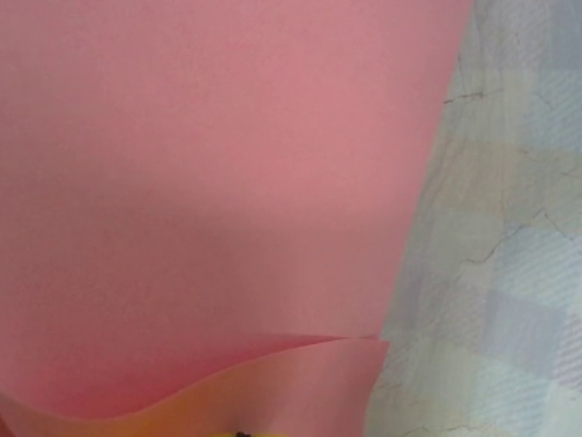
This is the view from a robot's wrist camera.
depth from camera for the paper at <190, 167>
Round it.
About 7 centimeters

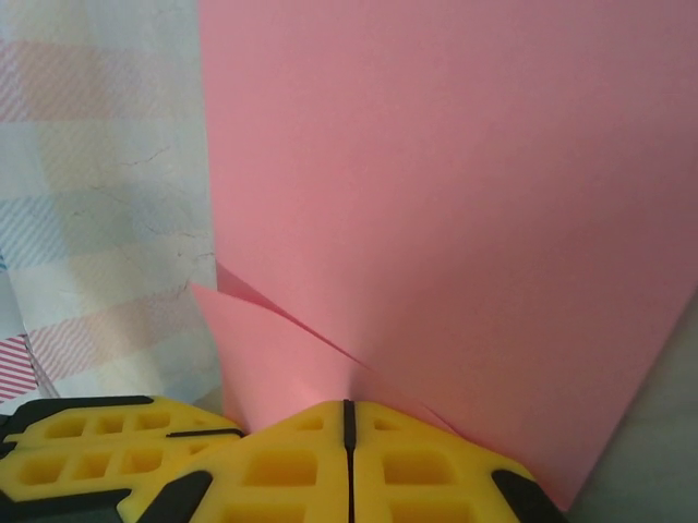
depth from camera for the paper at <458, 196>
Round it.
About 6 centimeters

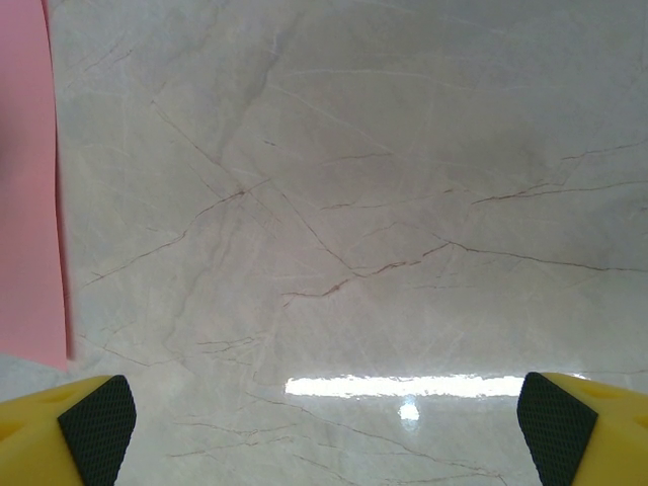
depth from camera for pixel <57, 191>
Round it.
About 20 centimeters

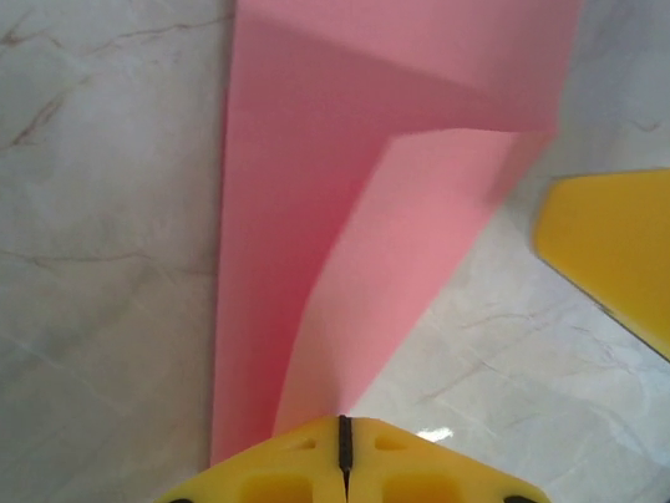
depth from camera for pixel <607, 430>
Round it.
About 22 centimeters

